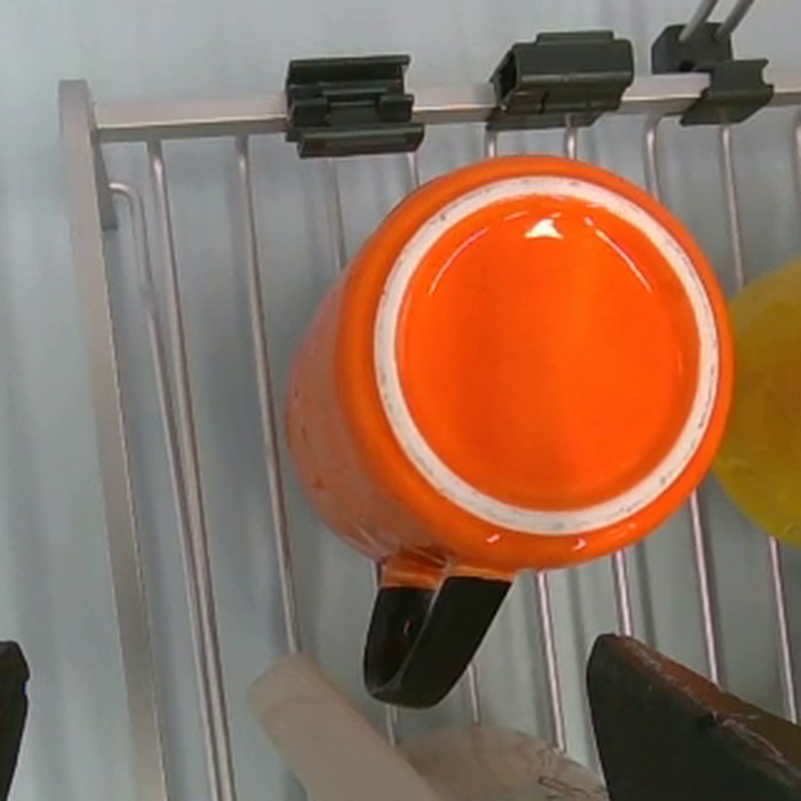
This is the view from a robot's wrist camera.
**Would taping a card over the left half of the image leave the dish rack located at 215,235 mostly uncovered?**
no

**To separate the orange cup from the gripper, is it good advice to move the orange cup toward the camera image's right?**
yes

